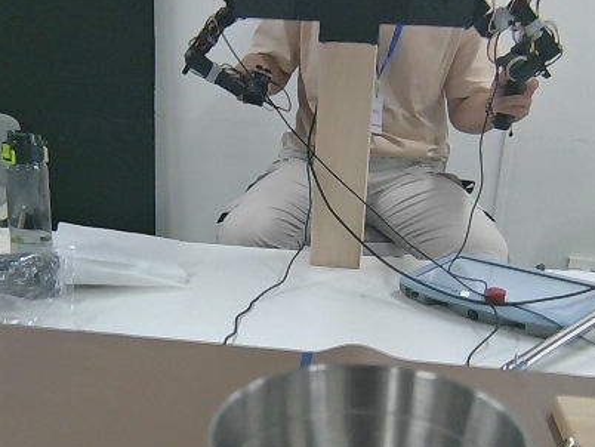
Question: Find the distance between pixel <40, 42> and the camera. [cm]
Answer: 240.8 cm

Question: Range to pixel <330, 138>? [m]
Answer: 1.229 m

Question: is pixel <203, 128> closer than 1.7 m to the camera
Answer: no

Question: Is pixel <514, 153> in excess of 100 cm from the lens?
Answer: yes

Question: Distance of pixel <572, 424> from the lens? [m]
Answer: 0.518 m

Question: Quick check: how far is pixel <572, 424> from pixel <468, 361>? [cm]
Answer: 38.0 cm

